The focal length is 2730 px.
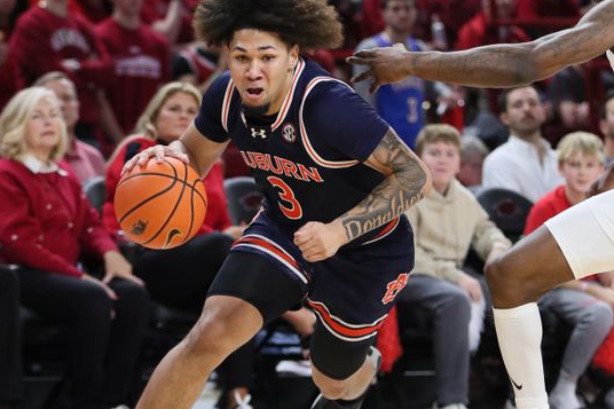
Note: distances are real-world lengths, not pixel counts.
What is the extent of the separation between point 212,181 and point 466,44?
23.0ft

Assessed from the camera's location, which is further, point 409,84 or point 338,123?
point 409,84

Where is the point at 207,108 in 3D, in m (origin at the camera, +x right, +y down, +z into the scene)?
(-0.35, -0.34, 9.54)

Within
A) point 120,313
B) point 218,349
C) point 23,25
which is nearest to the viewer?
point 218,349

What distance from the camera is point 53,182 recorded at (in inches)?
548

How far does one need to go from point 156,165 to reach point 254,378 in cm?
674

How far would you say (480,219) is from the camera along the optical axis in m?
15.5

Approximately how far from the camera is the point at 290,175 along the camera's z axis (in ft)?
29.8

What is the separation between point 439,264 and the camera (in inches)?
599

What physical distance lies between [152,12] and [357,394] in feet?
37.0

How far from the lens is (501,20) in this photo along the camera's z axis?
21.3m

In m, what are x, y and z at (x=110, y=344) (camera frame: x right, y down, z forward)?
(-0.98, 0.70, 13.69)

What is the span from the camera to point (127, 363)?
13.7 metres

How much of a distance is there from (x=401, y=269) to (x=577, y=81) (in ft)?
40.2

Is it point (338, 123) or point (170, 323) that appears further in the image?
point (170, 323)

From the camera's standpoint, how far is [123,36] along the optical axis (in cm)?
1888

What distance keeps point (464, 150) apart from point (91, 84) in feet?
8.16

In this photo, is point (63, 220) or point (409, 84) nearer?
point (63, 220)

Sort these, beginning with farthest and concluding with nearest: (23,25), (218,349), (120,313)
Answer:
1. (23,25)
2. (120,313)
3. (218,349)

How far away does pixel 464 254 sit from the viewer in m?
15.4

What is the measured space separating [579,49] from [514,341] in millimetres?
1440

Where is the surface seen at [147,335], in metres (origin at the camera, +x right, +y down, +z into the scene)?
(-0.84, 0.68, 14.29)

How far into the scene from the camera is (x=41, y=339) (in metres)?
13.9
